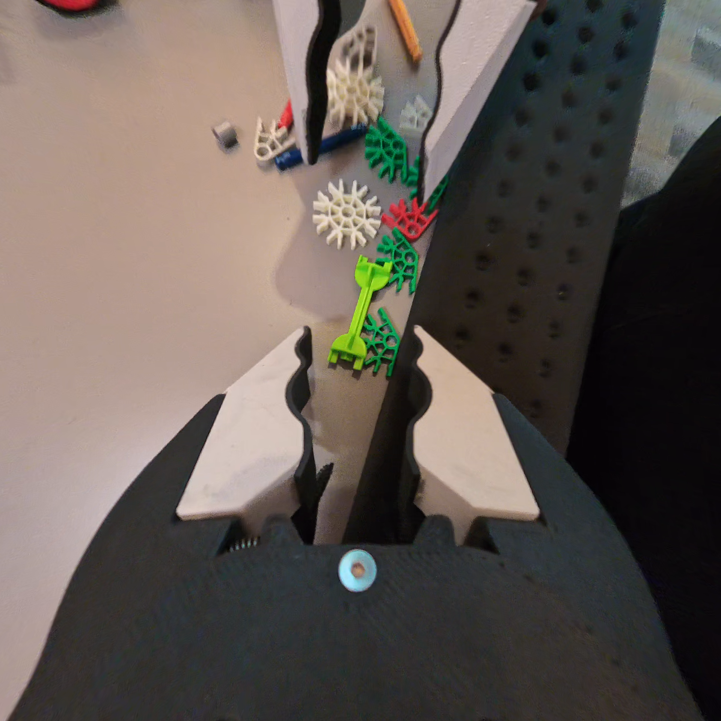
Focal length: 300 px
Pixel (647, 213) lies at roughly 17.0 centimetres from the camera.
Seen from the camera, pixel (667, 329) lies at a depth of 13.9 centimetres.
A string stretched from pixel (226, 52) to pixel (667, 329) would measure 27.1 centimetres.
